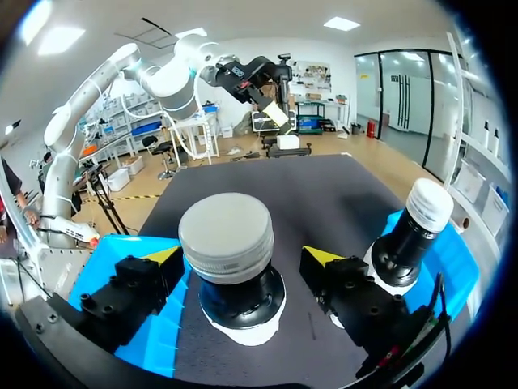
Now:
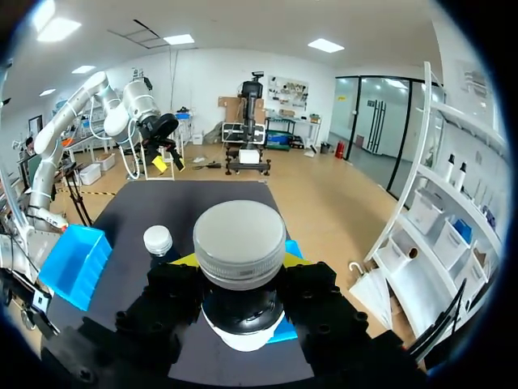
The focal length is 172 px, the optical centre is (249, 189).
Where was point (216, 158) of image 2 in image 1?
[252, 148]
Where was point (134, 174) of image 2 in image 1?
[167, 173]
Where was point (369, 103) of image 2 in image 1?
[393, 78]
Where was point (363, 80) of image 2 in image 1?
[382, 56]
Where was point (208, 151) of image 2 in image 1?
[241, 143]
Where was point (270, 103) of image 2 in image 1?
[295, 88]
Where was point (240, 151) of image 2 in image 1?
[278, 137]
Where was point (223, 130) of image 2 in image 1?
[253, 119]
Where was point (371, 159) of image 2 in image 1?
[400, 136]
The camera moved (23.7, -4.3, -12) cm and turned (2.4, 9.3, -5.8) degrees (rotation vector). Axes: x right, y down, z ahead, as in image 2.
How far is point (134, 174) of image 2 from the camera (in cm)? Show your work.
Match in image 1: (167, 173)
Lens distortion: too large to triangulate
Depth by eye ≈ 221.6 cm
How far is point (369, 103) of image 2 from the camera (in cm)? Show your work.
Match in image 1: (393, 78)
Lens distortion: too large to triangulate
Depth by eye ≈ 275.1 cm
